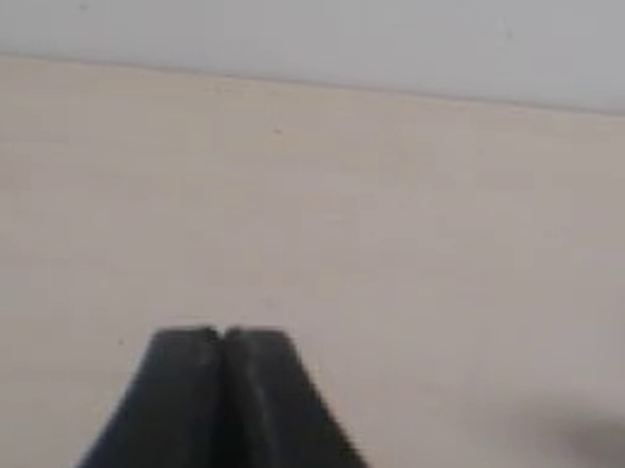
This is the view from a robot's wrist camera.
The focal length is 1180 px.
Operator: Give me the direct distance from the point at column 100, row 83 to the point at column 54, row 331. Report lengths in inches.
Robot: Around 9.6 in, point to point.
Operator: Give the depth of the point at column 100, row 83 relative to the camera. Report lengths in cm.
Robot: Around 68.2 cm.
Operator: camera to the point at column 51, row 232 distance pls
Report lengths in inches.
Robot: Maybe 21.1 in.
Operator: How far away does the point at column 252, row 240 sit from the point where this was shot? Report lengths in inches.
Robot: It's about 21.9 in away.
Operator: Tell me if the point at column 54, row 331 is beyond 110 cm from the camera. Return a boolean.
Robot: False
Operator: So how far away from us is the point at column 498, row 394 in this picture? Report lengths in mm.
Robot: 487 mm from the camera.
